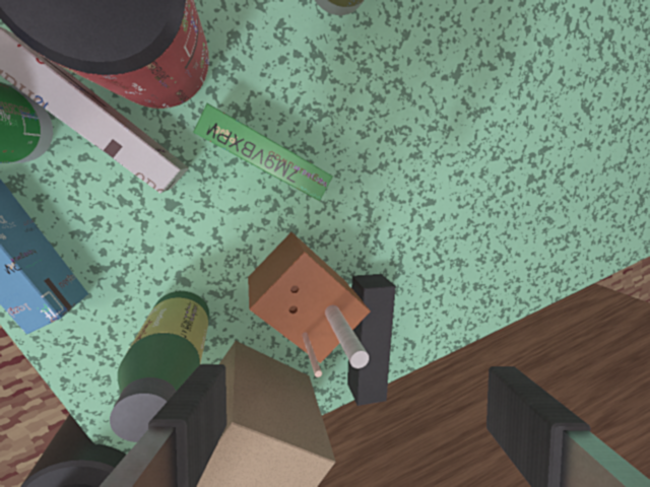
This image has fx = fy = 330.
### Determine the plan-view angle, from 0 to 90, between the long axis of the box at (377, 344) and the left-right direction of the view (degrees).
89°

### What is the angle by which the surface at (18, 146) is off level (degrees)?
90°

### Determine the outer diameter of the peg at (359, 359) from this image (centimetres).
1 cm

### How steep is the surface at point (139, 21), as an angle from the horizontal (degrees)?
0°

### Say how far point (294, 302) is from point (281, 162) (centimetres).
10 cm

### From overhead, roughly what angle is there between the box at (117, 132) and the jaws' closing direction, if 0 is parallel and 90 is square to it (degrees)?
42°

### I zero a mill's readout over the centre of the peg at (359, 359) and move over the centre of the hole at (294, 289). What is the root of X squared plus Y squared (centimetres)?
3 cm

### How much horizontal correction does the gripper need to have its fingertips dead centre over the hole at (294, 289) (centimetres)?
1 cm

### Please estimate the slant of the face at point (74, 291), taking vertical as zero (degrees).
0°

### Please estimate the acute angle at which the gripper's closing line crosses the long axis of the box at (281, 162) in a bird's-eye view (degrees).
29°

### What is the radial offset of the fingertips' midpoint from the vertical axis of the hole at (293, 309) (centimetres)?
3 cm

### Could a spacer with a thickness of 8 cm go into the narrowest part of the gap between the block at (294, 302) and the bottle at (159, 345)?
no

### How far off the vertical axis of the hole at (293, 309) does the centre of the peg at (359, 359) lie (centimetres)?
3 cm

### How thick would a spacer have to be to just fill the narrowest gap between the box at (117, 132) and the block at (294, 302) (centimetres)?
9 cm

